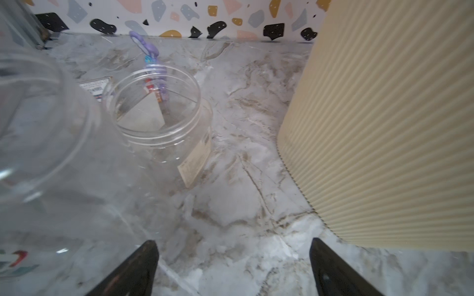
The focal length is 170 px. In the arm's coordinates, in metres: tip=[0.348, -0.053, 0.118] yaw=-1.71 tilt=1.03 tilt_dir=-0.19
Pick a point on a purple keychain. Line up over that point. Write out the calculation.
Purple keychain: at (151, 51)
Spot straight below the gripper: (226, 256)
Offset right in the image ≈ -0.108 m
Offset up in the image ≈ 0.219 m
Image right, in the arm's axes = (cos(yaw), sin(yaw)) = (cos(-1.71), sin(-1.71)) = (-0.139, -0.990)
Image up, in the arm's axes = (-sin(yaw), cos(yaw)) = (0.990, -0.139)
Move = offset right × image right + offset up × image up = -0.108 × (-0.139, -0.990) + 0.219 × (0.990, -0.139) = (0.232, 0.076) m
Target = tip + move = (0.348, -0.053) + (0.232, 0.076) = (0.580, 0.023) m
Distance to move = √(0.232² + 0.076²) = 0.244 m
Already lined up (within 0.02 m)? 0.244 ≥ 0.02, so no
